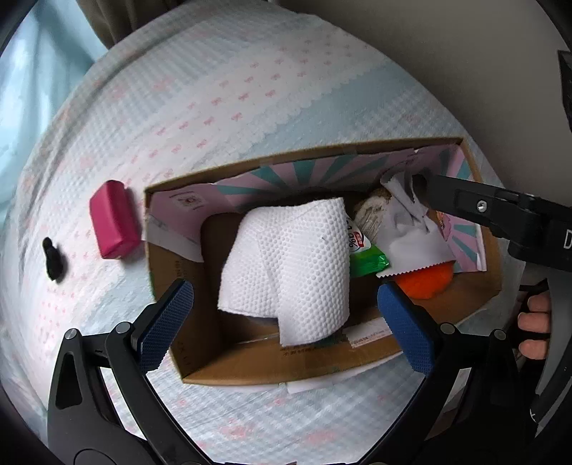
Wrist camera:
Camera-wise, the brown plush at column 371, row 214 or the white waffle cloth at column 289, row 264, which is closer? The white waffle cloth
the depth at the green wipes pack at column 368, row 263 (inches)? About 6.6 in
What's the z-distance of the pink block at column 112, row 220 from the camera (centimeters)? About 21.7 cm
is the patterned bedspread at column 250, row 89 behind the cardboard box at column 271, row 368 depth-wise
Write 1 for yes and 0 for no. 1
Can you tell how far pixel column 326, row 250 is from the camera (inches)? About 5.8 in
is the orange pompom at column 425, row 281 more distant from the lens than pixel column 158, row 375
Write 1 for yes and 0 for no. 0
